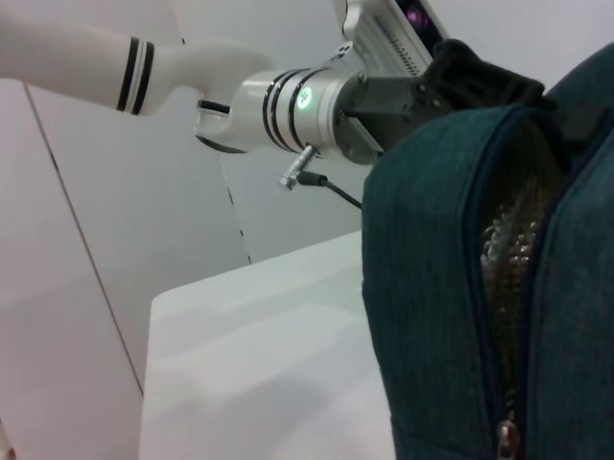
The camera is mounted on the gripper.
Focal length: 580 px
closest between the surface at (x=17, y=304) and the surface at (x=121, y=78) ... the surface at (x=121, y=78)
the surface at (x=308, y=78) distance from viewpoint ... 0.4 m
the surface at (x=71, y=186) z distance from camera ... 1.5 m
